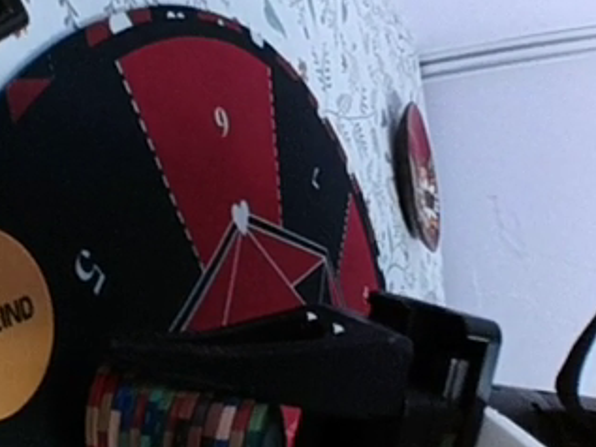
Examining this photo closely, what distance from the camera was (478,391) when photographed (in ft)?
0.549

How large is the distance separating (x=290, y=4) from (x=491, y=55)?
1.917ft

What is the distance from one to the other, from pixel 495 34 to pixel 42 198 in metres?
0.829

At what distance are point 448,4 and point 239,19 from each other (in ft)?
1.784

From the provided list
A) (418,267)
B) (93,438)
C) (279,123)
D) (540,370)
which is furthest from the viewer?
(540,370)

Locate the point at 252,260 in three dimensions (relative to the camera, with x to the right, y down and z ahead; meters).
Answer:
(-0.021, 0.017, 0.291)

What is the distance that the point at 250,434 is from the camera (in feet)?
0.477

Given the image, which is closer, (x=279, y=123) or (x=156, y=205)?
(x=156, y=205)

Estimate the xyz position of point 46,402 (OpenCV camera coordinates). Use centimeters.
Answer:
(-6.8, 4.9, 16.0)

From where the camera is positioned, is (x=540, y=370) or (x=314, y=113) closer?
(x=314, y=113)

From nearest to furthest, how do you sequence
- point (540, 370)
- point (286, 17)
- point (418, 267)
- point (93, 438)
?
point (93, 438) < point (286, 17) < point (418, 267) < point (540, 370)

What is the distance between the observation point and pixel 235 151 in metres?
0.289

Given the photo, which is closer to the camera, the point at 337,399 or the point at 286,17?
the point at 337,399

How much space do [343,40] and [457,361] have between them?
0.386 meters

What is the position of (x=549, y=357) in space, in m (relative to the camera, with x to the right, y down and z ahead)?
(0.350, 0.177, 0.826)

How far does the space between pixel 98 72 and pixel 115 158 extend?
0.098ft

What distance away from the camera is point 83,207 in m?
0.186

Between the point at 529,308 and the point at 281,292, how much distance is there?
0.628 meters

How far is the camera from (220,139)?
0.278 m

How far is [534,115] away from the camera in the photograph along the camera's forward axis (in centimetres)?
88.5

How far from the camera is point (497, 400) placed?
194 mm

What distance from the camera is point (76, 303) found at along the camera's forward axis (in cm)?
17.7

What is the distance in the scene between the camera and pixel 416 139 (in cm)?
65.2
